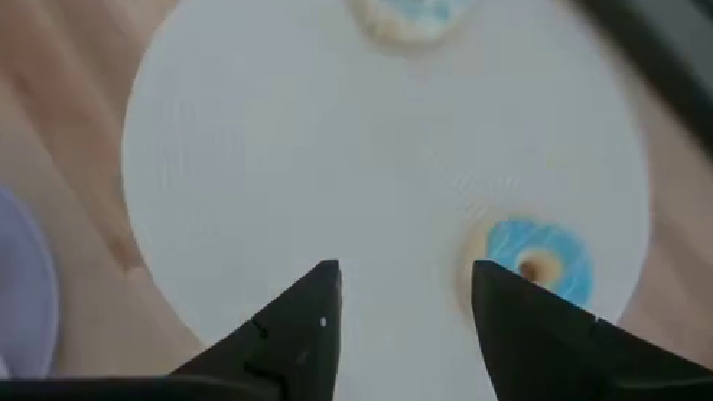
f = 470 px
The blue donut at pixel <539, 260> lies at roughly 28.7 centimetres from the camera.
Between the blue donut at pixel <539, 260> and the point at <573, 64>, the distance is 17.6 centimetres.
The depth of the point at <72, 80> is 30.4 centimetres.
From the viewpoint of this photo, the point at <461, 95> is 34.4 centimetres away.
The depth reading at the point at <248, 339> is 6.9 centimetres.
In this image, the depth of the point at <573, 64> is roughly 36.8 centimetres.
